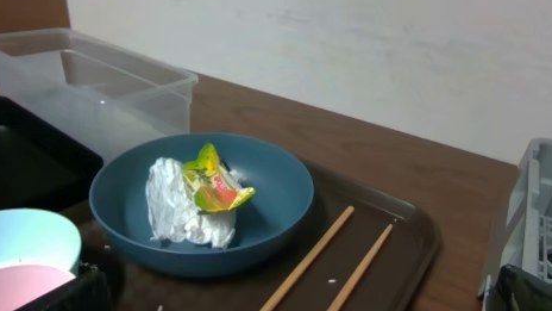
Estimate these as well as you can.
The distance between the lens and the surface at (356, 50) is 61.1 cm.
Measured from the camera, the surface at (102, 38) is 94.3 cm away.
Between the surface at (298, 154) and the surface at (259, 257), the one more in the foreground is the surface at (259, 257).
